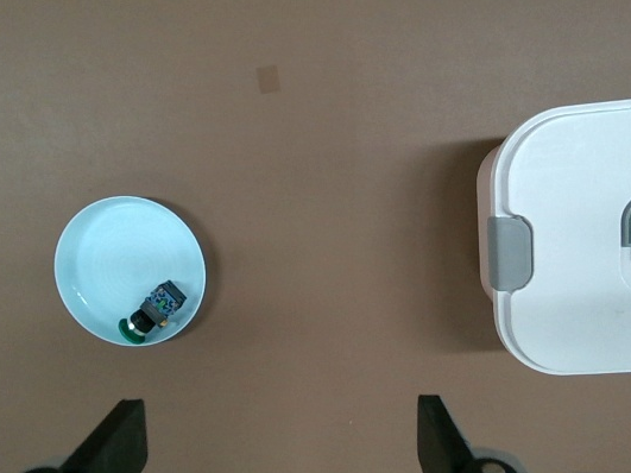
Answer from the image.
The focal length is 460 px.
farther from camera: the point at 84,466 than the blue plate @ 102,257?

No

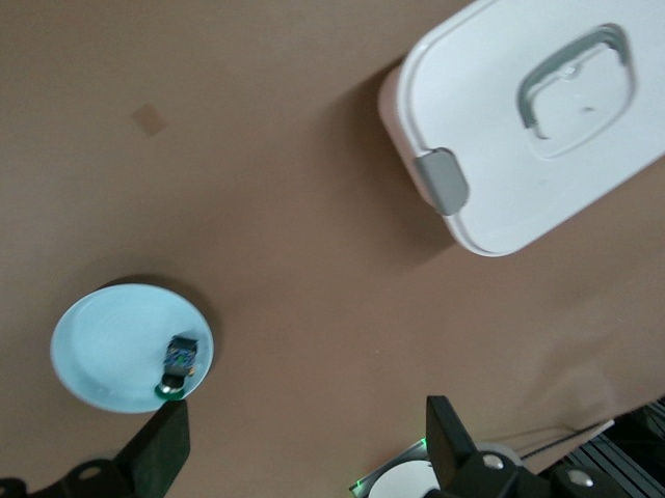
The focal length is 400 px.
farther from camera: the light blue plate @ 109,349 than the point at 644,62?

Yes

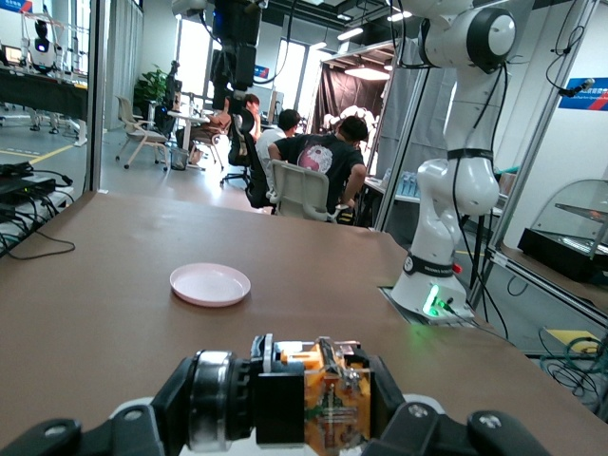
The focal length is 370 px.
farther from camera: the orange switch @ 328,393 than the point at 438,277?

No

